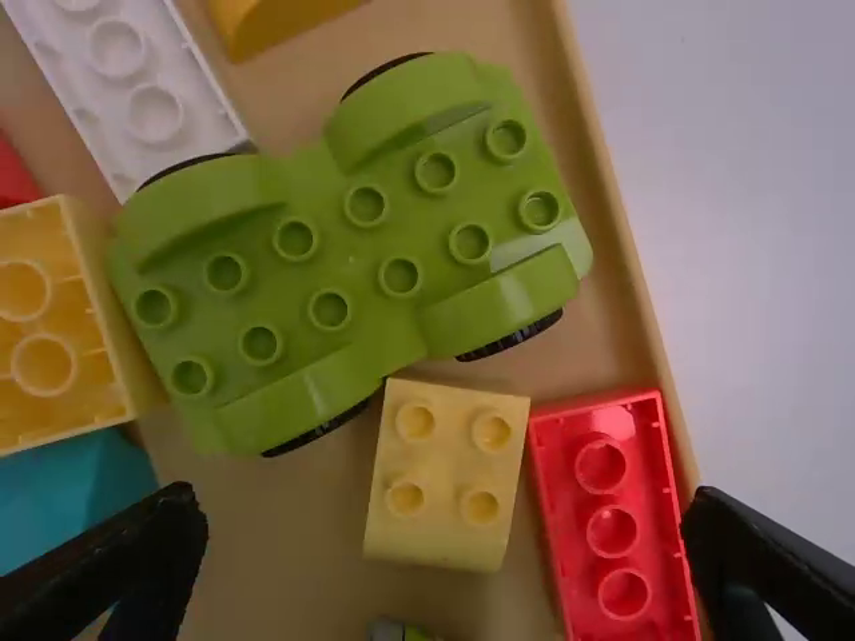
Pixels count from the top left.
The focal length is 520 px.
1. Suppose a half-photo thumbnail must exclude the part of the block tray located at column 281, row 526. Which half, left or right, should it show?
right
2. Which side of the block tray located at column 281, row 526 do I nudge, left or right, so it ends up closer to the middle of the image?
left
